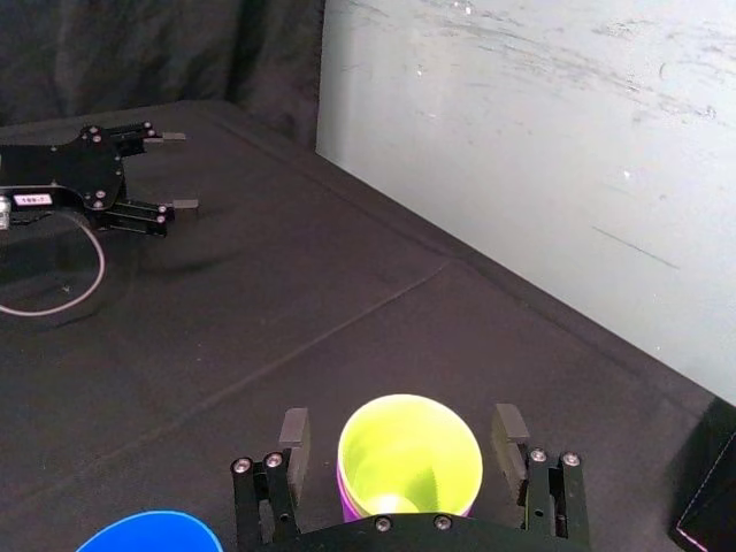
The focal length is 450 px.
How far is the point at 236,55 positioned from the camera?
0.786 metres

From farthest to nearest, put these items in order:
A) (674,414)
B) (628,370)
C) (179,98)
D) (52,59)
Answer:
(179,98) → (52,59) → (628,370) → (674,414)

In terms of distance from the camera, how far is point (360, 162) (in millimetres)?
1025

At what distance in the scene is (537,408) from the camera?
1.114ft

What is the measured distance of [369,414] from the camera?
0.729ft

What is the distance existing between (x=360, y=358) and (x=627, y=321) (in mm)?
493

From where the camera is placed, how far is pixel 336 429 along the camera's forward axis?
31.1 cm

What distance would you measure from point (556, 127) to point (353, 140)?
48.8 centimetres

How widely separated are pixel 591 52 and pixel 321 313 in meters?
0.495

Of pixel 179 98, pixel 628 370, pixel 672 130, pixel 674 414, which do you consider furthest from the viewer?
pixel 179 98

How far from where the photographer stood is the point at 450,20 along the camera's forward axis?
0.720 meters

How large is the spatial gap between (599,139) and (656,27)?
138 millimetres

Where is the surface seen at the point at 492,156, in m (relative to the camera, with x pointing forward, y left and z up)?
(0.750, -0.199, 0.210)

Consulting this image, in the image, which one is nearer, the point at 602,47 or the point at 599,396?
the point at 599,396

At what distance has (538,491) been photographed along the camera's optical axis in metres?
0.143

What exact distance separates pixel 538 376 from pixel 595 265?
38.5 cm

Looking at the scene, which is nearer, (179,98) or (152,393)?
(152,393)

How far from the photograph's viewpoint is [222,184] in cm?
56.3

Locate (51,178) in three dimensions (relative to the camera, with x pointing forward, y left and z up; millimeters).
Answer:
(322, 231, 75)

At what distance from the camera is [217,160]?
617mm

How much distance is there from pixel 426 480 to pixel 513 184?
59.8cm

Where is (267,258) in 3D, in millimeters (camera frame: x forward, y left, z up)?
(455, 106, 25)

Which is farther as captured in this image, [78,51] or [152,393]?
[78,51]
